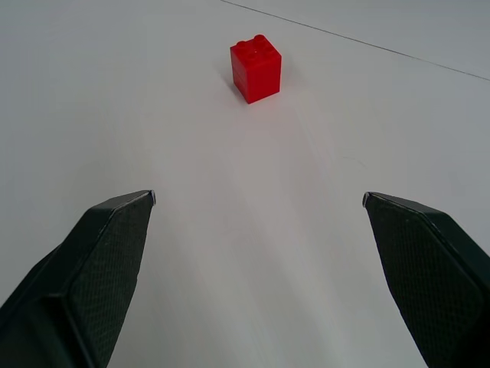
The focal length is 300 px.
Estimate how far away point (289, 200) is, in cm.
21.7
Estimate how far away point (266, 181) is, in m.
0.227
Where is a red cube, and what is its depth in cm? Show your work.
Location: (256, 60)
Edges: (246, 41), (267, 95)
Size in pixels = √((267 - 246)² + (95 - 41)²) = 58 px
Actual size ≈ 4.8 cm
Distance = focal length · actual size / size in pixels = 300 · 4.8 / 58 = 24.8 cm
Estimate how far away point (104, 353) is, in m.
0.064
